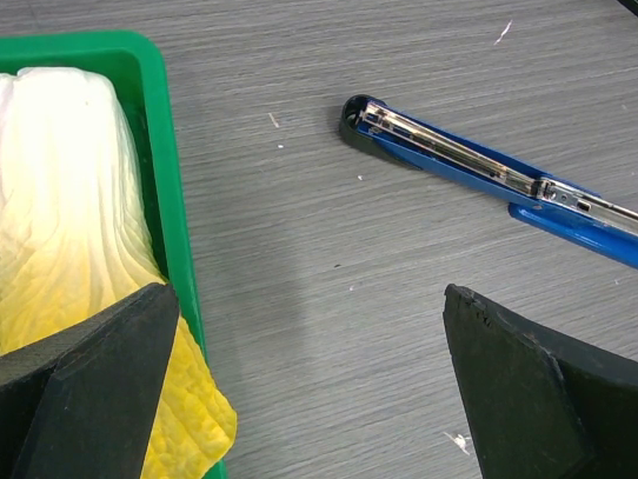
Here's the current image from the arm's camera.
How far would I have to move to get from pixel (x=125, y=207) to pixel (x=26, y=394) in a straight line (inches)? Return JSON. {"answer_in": 6.1}
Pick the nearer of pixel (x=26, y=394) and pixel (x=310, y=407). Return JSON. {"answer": "pixel (x=26, y=394)"}
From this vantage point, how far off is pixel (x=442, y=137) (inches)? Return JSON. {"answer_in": 11.5}
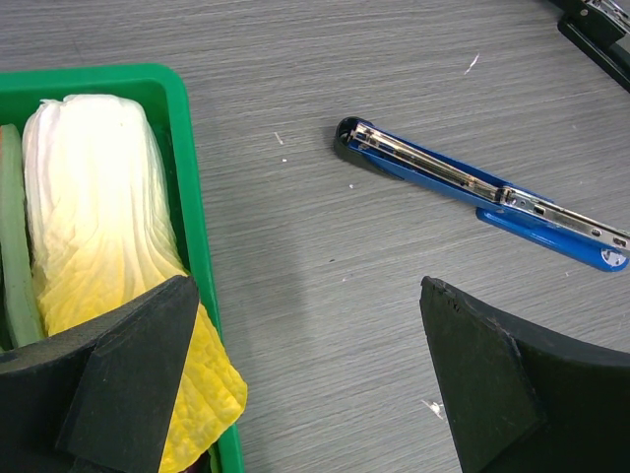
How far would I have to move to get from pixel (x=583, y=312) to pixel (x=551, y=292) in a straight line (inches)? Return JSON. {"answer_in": 1.4}
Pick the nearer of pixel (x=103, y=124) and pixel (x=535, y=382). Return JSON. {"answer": "pixel (x=535, y=382)"}
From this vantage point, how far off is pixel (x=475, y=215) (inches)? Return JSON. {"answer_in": 12.8}
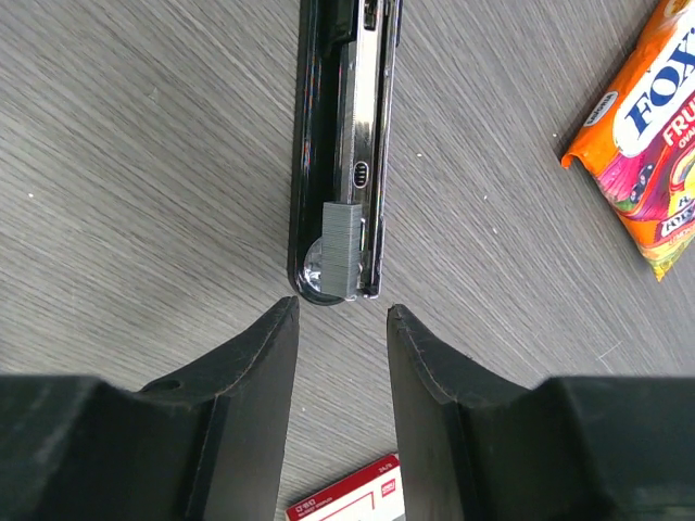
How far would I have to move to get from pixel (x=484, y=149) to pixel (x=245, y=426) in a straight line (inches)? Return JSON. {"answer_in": 7.4}
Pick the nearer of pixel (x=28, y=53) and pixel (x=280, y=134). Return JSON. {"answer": "pixel (x=28, y=53)"}
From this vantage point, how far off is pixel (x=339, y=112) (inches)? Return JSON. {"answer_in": 6.3}
